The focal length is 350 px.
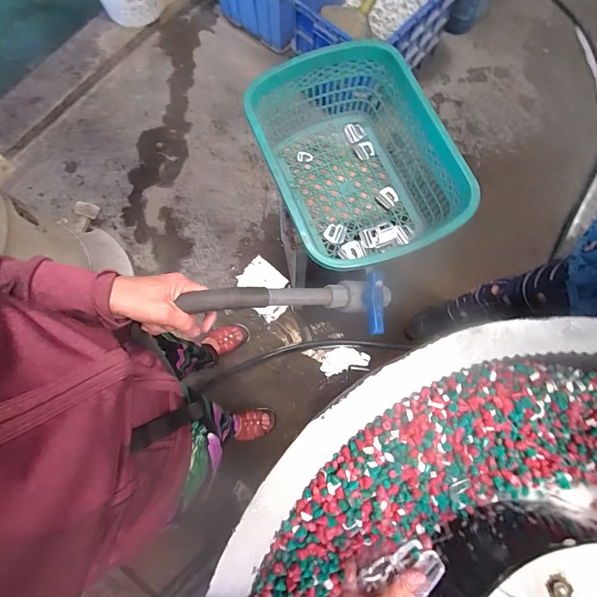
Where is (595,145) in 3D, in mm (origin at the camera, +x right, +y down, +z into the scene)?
(1275, -657, 1491)

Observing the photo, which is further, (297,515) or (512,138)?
(512,138)

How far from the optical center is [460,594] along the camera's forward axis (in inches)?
19.69

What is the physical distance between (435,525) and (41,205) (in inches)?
71.70

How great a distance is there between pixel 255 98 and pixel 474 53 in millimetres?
1493

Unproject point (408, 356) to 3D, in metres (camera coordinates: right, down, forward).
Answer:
(0.147, 0.077, 0.467)

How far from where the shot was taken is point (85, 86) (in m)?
1.54

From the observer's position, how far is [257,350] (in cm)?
134.4

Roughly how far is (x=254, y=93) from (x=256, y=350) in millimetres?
887

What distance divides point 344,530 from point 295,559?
8.2 cm

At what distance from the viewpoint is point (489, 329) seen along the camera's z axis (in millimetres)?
477

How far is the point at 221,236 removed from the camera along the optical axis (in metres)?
1.49

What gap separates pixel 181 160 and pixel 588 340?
1554 mm

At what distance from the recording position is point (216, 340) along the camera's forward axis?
1.32 m

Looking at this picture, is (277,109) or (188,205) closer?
(277,109)

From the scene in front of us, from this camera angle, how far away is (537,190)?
4.886ft

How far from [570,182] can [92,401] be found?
6.150ft

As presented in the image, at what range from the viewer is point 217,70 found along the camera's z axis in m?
1.68

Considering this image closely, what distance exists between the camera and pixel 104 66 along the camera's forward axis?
1660 millimetres

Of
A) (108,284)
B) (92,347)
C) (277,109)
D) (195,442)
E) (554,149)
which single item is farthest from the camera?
(554,149)

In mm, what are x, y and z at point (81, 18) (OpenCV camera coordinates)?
(-1042, -1343, 1667)

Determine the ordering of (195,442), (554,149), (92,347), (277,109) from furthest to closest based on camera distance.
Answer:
(554,149) → (277,109) → (195,442) → (92,347)

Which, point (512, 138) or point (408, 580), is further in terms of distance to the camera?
point (512, 138)
